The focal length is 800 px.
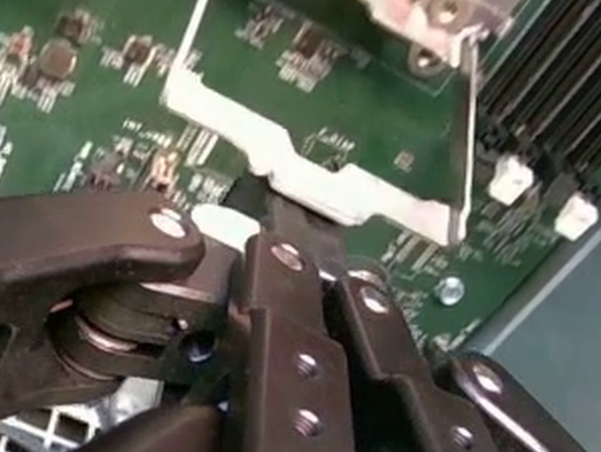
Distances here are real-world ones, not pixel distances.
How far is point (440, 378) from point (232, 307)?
3.5 centimetres

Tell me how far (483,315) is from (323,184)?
0.334ft

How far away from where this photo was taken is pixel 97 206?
107 millimetres

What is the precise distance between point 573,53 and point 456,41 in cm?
2.8

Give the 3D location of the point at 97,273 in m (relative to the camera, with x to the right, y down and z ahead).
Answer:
(-0.025, 0.006, 0.097)

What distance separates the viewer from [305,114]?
0.661 feet

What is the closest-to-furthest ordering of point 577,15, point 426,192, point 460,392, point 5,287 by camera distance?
1. point 5,287
2. point 460,392
3. point 577,15
4. point 426,192

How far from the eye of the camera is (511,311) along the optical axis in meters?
0.233

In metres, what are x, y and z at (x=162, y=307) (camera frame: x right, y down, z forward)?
(-0.019, 0.011, 0.107)

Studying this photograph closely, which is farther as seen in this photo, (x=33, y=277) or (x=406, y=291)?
(x=406, y=291)

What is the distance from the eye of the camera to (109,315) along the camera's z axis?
0.105 meters

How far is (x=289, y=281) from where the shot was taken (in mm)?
115

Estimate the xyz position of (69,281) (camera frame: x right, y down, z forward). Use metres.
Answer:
(-0.028, 0.007, 0.093)

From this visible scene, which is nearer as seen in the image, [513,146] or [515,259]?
[513,146]

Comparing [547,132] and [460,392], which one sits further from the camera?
[547,132]

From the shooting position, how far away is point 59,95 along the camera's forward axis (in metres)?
0.194

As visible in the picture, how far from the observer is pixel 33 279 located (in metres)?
0.088

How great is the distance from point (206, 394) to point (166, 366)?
0.59 inches

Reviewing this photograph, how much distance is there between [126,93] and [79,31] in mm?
19

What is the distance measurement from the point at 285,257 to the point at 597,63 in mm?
112

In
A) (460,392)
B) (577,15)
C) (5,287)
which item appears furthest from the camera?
(577,15)

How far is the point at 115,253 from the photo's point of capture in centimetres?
9.9

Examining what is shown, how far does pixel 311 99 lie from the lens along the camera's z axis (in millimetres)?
200
